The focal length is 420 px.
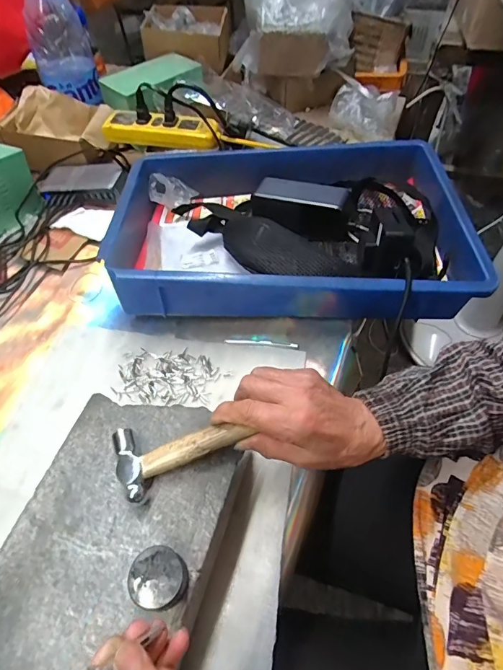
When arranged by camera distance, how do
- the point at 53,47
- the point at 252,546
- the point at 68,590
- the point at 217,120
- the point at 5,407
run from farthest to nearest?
the point at 53,47, the point at 217,120, the point at 5,407, the point at 252,546, the point at 68,590

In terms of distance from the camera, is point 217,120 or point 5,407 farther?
point 217,120

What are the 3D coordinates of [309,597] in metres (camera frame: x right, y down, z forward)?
(0.064, 0.292, 0.468)

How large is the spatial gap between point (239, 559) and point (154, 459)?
118 mm

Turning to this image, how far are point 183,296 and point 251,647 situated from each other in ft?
1.063

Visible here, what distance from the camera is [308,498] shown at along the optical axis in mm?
377

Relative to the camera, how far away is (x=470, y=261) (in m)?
0.497

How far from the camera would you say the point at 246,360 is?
47.2cm

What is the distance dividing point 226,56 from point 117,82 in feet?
0.779

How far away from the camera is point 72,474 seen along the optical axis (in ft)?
1.149

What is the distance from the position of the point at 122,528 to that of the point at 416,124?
36.55 inches

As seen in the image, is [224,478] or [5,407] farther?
[5,407]

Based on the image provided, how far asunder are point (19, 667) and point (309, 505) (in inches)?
9.31

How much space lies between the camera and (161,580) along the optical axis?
0.285 metres

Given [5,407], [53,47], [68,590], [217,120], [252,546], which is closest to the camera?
[68,590]

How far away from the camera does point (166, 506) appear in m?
0.332

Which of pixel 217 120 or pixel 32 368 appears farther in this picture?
pixel 217 120

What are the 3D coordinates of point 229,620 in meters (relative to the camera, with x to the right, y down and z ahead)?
(-0.018, 0.226, 0.333)

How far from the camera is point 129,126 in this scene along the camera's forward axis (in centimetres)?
63.7

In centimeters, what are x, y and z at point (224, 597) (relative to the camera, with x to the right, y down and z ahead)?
(-2.3, 21.7, 34.7)

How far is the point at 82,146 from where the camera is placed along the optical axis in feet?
2.186

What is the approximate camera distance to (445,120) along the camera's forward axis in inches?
46.27

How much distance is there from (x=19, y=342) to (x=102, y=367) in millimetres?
120
